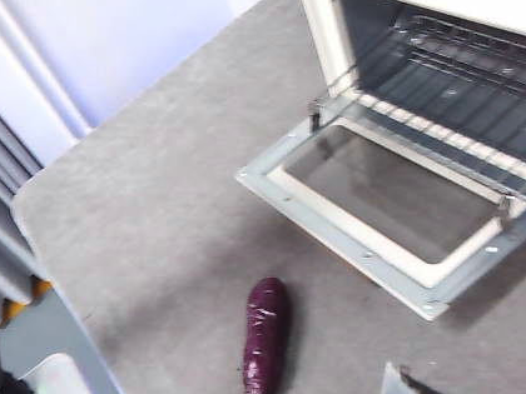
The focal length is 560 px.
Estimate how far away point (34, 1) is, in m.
1.330
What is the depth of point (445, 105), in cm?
60.6
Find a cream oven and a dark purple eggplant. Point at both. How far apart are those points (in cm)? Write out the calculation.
Cream oven: at (448, 164), depth ≈ 55.5 cm
Dark purple eggplant: at (263, 347), depth ≈ 52.7 cm
Difference in the image plane ≈ 25.5 cm
Depth difference = 55.5 − 52.7 = 2.8 cm
Total distance = √(difference in the image plane² + depth difference²) = √(25.5² + 2.8²) = 25.7 cm
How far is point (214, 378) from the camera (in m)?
0.566
